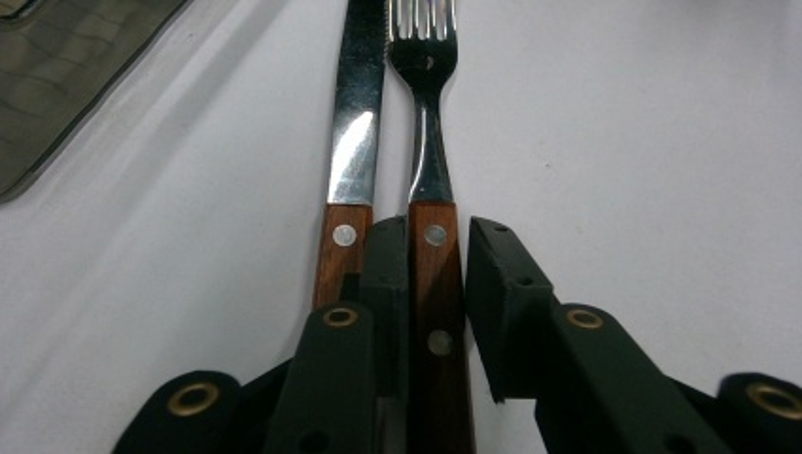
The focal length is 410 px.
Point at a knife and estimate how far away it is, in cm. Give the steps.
Position in the image: (360, 67)
Edge pixels: (332, 152), (376, 157)
Apparent size = √((376 - 332)² + (157 - 152)²) = 44 px
Actual size ≈ 1.3 cm
Depth = focal length × actual size / apparent size = 410 × 1.3 / 44 = 12.1 cm
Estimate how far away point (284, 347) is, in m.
0.102
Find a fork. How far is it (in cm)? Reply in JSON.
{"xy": [422, 42], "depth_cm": 13.6}
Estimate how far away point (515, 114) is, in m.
0.131
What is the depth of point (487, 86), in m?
0.135
